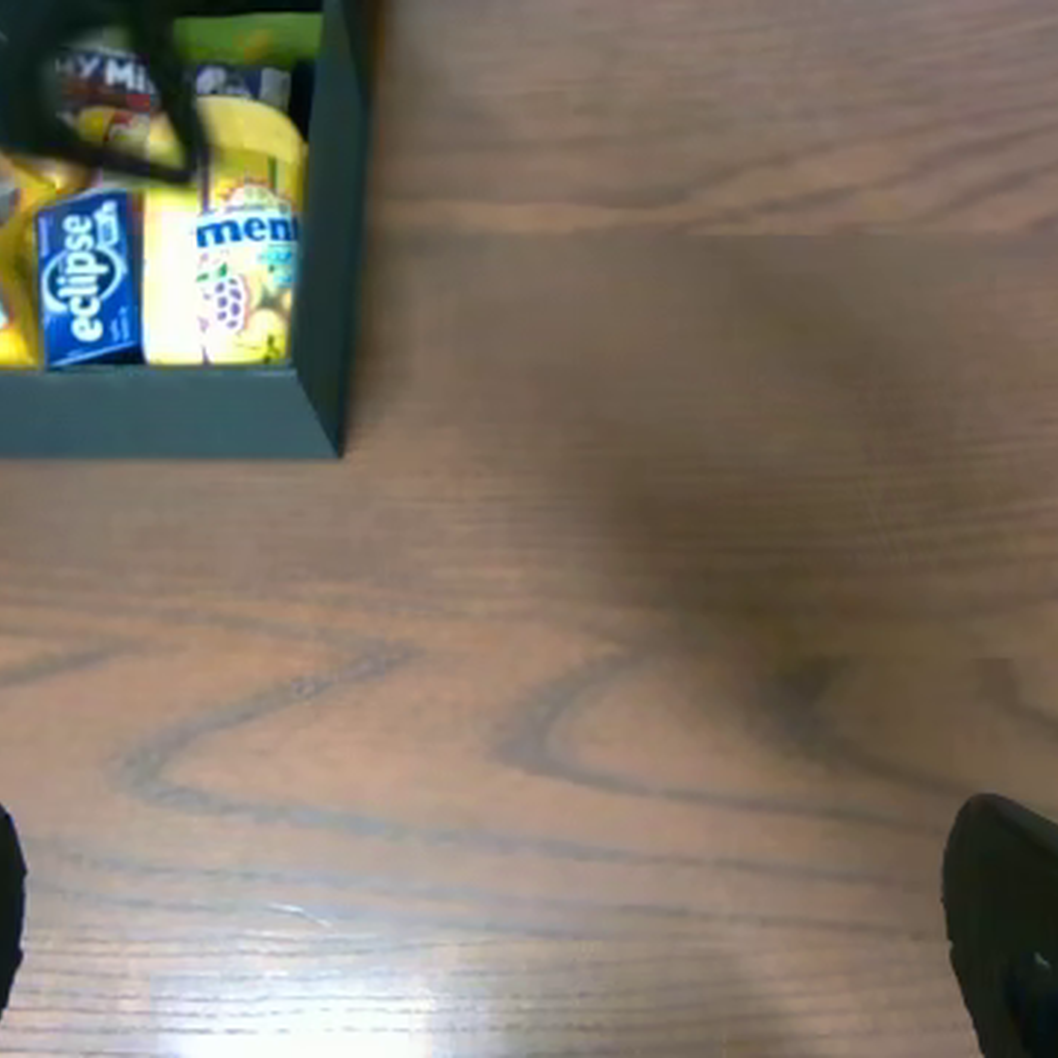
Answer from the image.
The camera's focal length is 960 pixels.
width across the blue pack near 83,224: 0.036 m
